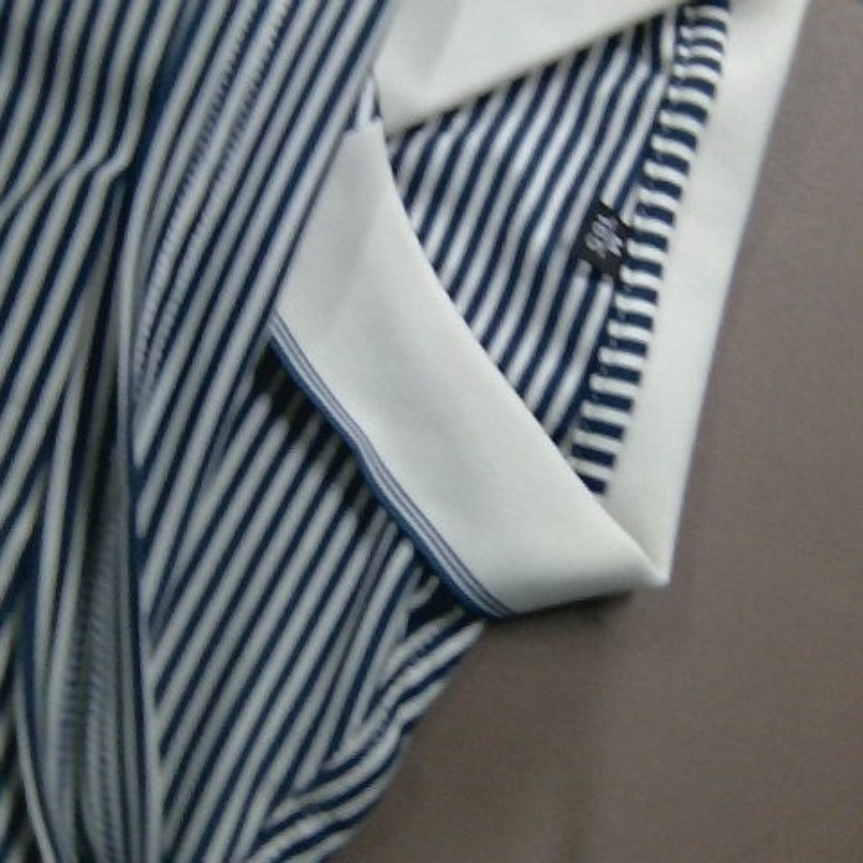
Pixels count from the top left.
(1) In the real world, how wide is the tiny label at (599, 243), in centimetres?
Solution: 1.1
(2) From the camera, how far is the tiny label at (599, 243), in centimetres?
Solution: 20.1
